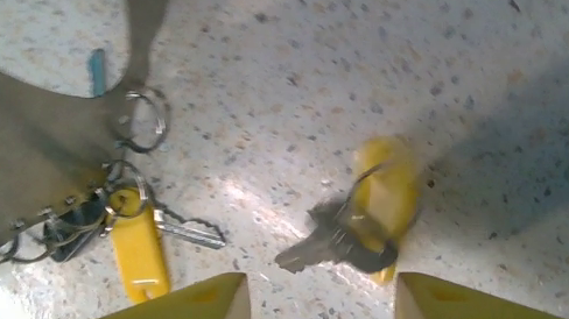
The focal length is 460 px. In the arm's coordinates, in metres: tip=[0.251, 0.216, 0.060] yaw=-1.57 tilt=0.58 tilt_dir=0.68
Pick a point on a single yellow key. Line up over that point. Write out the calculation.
Single yellow key: pixel (378, 204)
Where the gripper would land: (381, 238)
Error right in the image ≈ 0.000 m
Error up in the image ≈ 0.011 m
Image right, in the arm's axes = (cos(yaw), sin(yaw)) = (cos(-1.57), sin(-1.57)) = (0.001, -1.000)
Image up, in the arm's axes = (-sin(yaw), cos(yaw)) = (1.000, 0.001)
Move = error right × image right + error up × image up = 0.000 × (0.001, -1.000) + 0.011 × (1.000, 0.001) = (0.011, 0.000) m
Goal = tip + move = (0.251, 0.216) + (0.011, 0.000) = (0.262, 0.216) m
Distance to move = √(0.011² + 0.000²) = 0.011 m
Lined up before the move (within 0.02 m)? 0.011 < 0.02, so yes
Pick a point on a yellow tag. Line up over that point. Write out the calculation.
Yellow tag: pixel (139, 250)
Where the gripper would land: (381, 238)
Error right in the image ≈ -0.095 m
Error up in the image ≈ -0.014 m
Image right, in the arm's axes = (cos(yaw), sin(yaw)) = (cos(-1.57), sin(-1.57)) = (0.001, -1.000)
Image up, in the arm's axes = (-sin(yaw), cos(yaw)) = (1.000, 0.001)
Move = error right × image right + error up × image up = -0.095 × (0.001, -1.000) + (-0.014) × (1.000, 0.001) = (-0.014, 0.095) m
Goal = tip + move = (0.251, 0.216) + (-0.014, 0.095) = (0.237, 0.311) m
Distance to move = √((-0.014)² + 0.095²) = 0.096 m
Lined up before the move (within 0.02 m)? 0.096 ≥ 0.02, so no
